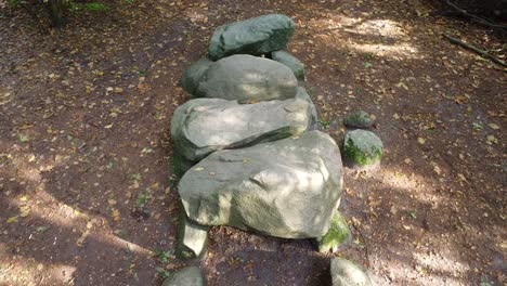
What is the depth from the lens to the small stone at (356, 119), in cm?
490.2
